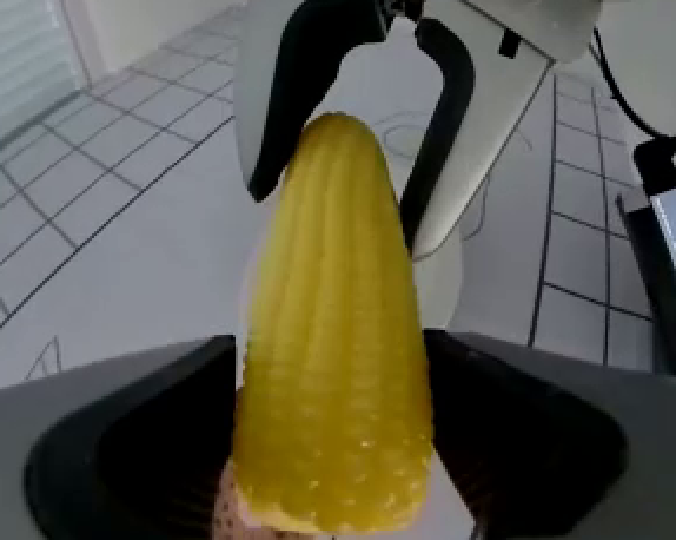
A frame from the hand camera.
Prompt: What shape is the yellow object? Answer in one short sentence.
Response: It is long and rounded, narrowing toward the top.

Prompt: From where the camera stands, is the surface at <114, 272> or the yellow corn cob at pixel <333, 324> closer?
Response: The yellow corn cob at pixel <333, 324>.

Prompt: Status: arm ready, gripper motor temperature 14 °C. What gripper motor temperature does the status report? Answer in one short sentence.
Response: The gripper motor temperature is 14 °C.

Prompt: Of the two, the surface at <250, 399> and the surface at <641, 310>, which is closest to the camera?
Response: The surface at <250, 399>.

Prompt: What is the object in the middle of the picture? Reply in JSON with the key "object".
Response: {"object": "corn cob"}

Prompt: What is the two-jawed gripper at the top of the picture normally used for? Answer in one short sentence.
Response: It is used for grasping and holding objects.

